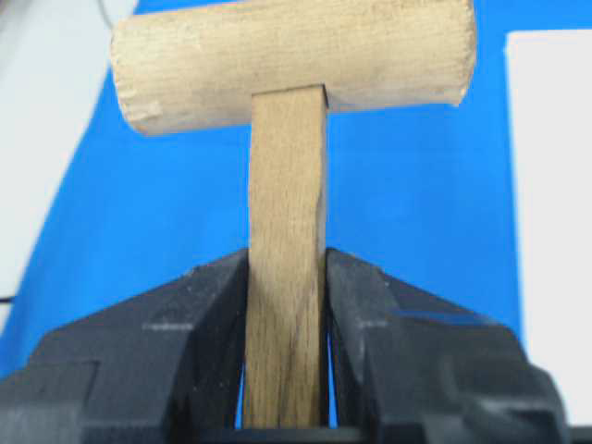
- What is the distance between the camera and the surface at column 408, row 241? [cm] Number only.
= 34.8
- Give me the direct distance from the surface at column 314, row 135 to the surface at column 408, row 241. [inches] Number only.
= 8.2
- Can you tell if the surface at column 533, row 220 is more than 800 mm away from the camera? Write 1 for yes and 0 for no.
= 0
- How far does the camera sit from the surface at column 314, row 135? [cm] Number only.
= 15.1
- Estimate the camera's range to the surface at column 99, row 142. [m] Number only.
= 0.439
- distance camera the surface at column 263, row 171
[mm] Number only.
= 150
